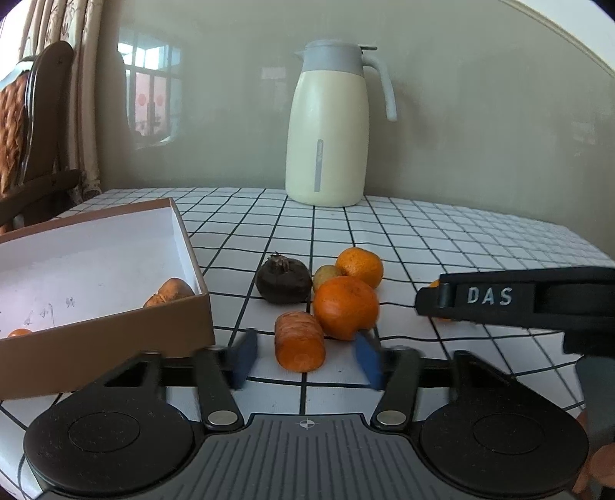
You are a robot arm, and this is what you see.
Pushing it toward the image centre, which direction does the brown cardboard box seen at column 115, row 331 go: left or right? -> right
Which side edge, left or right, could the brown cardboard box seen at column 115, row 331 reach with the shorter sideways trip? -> left
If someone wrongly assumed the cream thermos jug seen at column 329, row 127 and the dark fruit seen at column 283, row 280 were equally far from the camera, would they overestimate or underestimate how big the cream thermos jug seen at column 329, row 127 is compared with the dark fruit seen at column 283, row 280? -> underestimate
